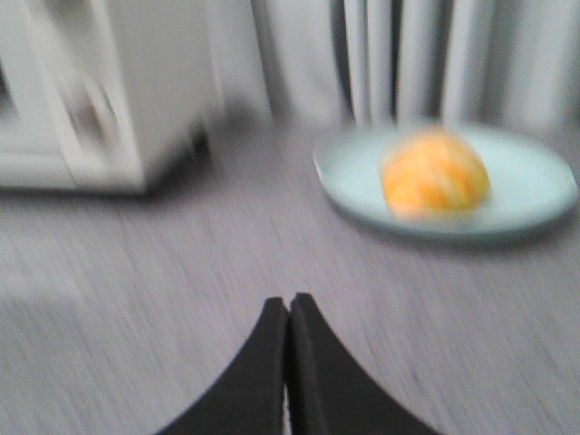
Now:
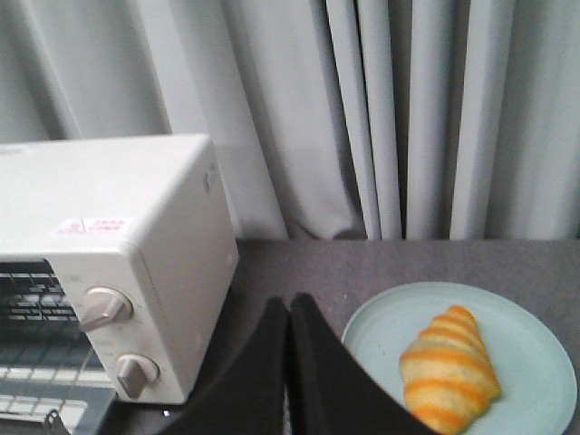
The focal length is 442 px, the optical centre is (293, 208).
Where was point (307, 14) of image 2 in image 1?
out of view
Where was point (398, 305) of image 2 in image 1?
[384, 156]
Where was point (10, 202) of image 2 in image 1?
out of view
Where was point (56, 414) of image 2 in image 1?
out of view
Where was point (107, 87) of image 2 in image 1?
out of view
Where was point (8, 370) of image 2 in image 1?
out of view
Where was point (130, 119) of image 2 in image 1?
out of view
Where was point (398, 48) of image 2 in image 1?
out of view
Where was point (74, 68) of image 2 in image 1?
out of view
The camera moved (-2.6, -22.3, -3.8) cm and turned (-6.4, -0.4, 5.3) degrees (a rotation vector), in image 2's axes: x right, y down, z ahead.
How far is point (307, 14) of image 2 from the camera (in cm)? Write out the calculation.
Match in image 1: out of view, so can't triangulate
Depth ≈ 51.2 cm
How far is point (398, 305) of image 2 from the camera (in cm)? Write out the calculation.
Match in image 1: (384, 156)
Lens distortion: small
With the camera's turn undone = (384, 156) rotated by (6.4, 0.4, -5.3) degrees = (382, 96)
Shift in y = 96 - 305 = -209 px
Pixels from centre = 96 - 208 = -112 px
Depth = (focal length * move down - pixels from centre * move ahead) / shift = (442 * (-22.3) - (-112) * (-3.8)) / (-209) = (-9856.6 - 425.6) / (-209) = -10282.2 / (-209) = 49.2 cm
